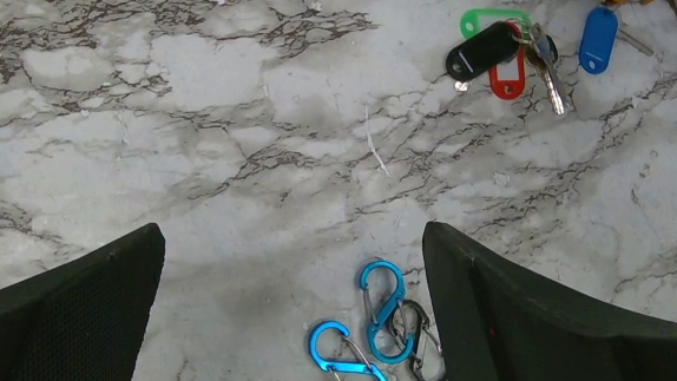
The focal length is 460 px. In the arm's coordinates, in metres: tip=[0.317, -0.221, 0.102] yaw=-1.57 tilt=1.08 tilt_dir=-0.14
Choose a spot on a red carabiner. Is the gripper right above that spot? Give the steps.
Red carabiner: at (506, 87)
Spot straight below the gripper: (257, 245)
Error right in the picture ≈ 0.151 m
Error up in the picture ≈ 0.095 m
Picture right, in the arm's axes = (cos(yaw), sin(yaw)) = (cos(-1.57), sin(-1.57)) = (0.001, -1.000)
Picture up, in the arm's axes = (-sin(yaw), cos(yaw)) = (1.000, 0.001)
Move = error right × picture right + error up × picture up = 0.151 × (0.001, -1.000) + 0.095 × (1.000, 0.001) = (0.095, -0.151) m
Target = tip + move = (0.317, -0.221) + (0.095, -0.151) = (0.412, -0.372) m
Distance to move = √(0.095² + (-0.151)²) = 0.178 m
Lined up (within 0.02 m)? 0.178 ≥ 0.02, so no
